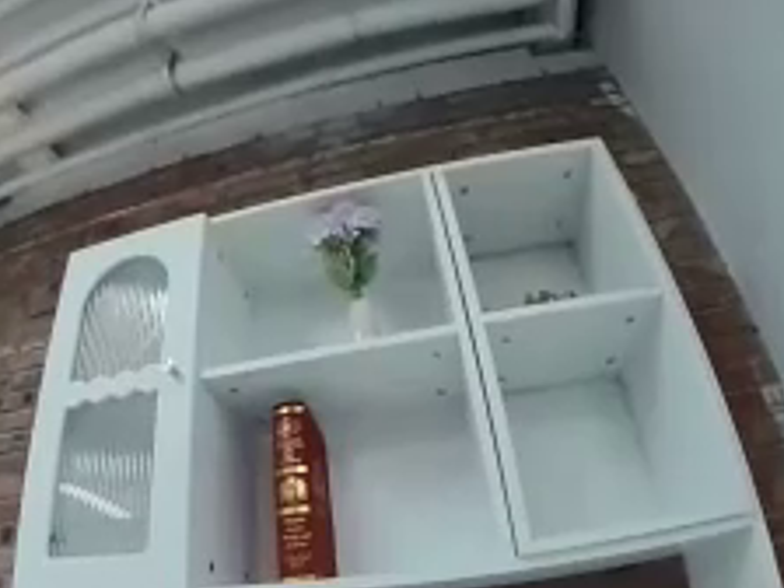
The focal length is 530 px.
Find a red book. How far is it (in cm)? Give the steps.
Position in the image: (299, 491)
Endpoints: (299, 403), (305, 578)
Apparent span = √((305 − 299)² + (578 − 403)²) = 175 px
Actual span ≈ 25.5 cm
Depth = focal length × actual span ÷ apparent span = 530 × 25.5 ÷ 175 = 77.2 cm
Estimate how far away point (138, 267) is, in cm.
90.2
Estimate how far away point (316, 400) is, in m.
0.849
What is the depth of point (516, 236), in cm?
94.4
